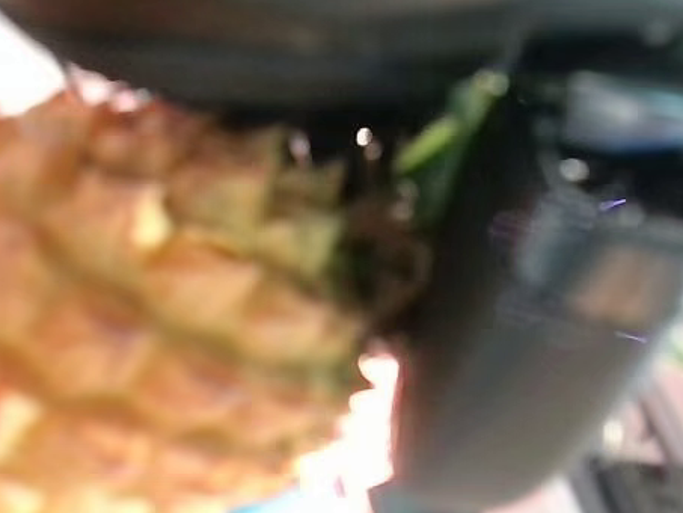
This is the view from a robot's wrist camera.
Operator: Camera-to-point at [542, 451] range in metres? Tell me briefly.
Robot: 0.066 metres.
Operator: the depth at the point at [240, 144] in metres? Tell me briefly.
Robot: Roughly 0.073 metres.
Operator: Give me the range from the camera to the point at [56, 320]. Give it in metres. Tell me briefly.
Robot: Looks like 0.074 metres.
